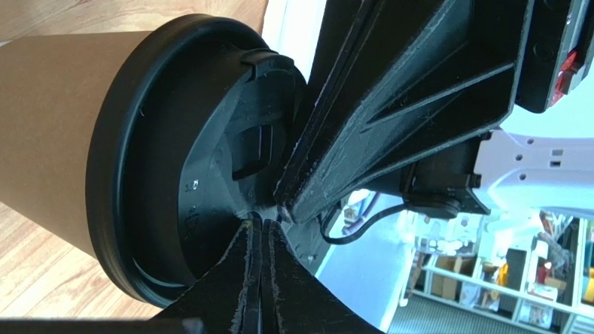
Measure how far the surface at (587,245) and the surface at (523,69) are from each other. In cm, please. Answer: Close to 480.9 cm.
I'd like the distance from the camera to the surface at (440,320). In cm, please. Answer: Its depth is about 408.1 cm.
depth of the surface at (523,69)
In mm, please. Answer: Roughly 154 mm from the viewpoint.
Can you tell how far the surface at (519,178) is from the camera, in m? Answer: Roughly 0.441 m.
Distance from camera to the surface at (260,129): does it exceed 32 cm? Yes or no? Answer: no
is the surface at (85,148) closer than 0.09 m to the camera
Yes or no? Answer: no
